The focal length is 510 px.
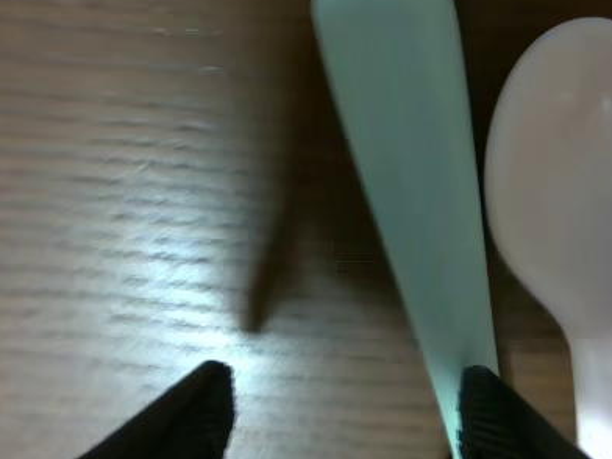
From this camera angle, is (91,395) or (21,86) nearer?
(21,86)

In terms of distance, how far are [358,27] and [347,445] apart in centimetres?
9.2

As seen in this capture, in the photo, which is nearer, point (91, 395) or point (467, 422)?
point (467, 422)

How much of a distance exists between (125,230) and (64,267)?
1.6 centimetres

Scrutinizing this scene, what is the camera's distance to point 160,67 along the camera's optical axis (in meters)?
0.092

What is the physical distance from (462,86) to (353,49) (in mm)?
20

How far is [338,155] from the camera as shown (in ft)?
0.313

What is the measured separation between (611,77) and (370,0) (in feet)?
0.139

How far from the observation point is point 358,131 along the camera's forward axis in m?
0.091

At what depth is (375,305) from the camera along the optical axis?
10.6 centimetres

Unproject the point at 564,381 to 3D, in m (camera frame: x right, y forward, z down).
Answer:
(0.058, 0.109, 0.034)

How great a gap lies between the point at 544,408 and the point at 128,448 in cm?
9.0

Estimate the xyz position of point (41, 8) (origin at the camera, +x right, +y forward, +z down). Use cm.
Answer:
(-4.6, 9.0, -3.8)

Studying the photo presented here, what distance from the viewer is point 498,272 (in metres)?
0.101

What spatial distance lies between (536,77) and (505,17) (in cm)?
1.2

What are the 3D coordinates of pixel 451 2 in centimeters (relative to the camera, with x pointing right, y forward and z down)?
(2.5, 8.3, -3.8)

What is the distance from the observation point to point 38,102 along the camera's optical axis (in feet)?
0.313

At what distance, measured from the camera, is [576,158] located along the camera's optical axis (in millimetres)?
86

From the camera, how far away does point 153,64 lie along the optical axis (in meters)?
0.092

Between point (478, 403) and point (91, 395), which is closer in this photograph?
point (478, 403)

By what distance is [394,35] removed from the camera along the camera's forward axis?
0.083 m
